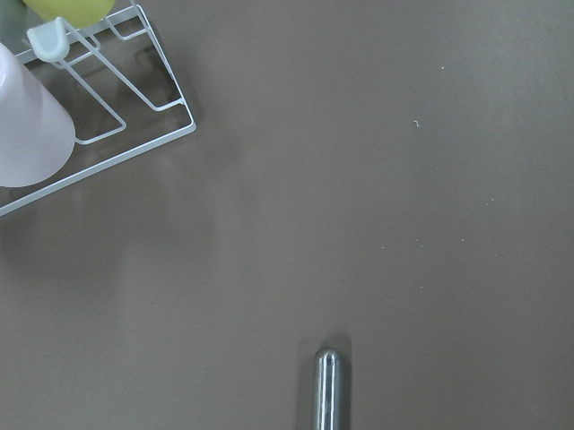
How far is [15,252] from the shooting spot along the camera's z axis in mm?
371

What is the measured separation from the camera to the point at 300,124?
1.297 ft

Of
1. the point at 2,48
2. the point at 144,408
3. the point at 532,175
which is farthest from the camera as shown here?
the point at 532,175

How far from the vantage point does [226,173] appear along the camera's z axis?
387mm

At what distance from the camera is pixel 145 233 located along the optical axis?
37.7cm

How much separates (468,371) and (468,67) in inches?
11.31

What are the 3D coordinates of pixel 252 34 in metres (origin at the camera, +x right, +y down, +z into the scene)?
(-0.034, -0.178, 0.406)

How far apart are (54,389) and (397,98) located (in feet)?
1.333

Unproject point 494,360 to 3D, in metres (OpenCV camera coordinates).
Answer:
(0.185, 0.128, 0.372)

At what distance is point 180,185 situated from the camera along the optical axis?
0.384 m

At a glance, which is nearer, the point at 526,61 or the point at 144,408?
the point at 144,408

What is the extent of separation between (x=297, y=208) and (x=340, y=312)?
0.101 metres

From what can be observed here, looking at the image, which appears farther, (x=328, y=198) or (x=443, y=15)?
(x=443, y=15)

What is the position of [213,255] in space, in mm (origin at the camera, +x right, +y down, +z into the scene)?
(-67, 35, 376)

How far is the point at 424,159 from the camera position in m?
0.395

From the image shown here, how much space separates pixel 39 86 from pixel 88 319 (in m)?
0.200

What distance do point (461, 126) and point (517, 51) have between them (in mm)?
100

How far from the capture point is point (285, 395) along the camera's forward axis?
36.2 centimetres

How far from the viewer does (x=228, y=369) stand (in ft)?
1.193

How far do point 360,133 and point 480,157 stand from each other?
11.6 centimetres

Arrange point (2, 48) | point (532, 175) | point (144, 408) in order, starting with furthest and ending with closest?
1. point (532, 175)
2. point (144, 408)
3. point (2, 48)

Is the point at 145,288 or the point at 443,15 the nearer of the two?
the point at 145,288

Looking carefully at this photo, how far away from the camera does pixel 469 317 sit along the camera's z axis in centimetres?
37.7
